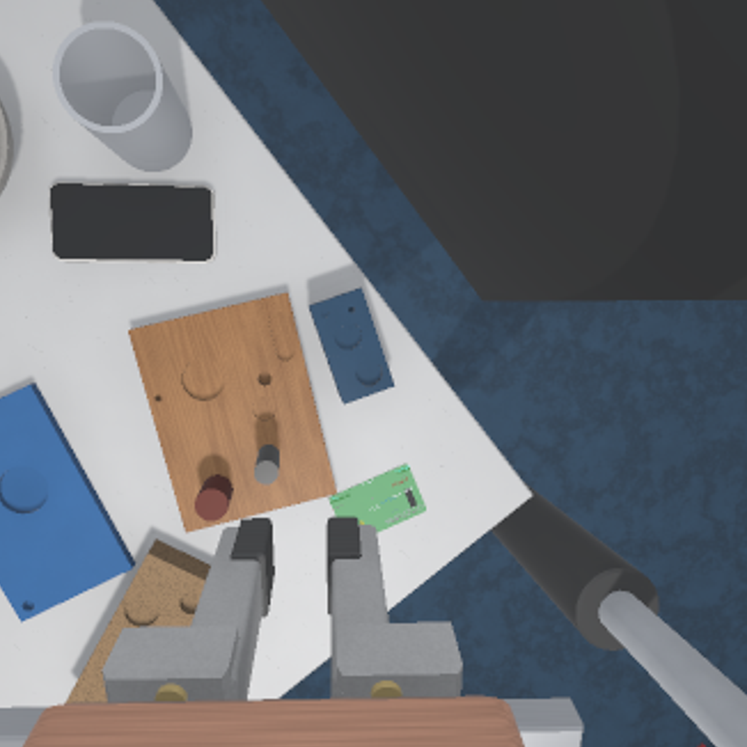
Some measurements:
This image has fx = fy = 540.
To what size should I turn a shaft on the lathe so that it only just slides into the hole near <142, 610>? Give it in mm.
around 32 millimeters

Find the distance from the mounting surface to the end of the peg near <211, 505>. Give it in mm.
around 39 millimeters

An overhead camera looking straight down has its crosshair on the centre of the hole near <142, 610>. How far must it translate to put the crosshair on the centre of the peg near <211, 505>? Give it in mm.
around 127 millimeters

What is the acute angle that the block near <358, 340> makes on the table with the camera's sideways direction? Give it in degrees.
around 71°

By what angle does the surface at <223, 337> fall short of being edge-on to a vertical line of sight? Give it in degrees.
around 90°

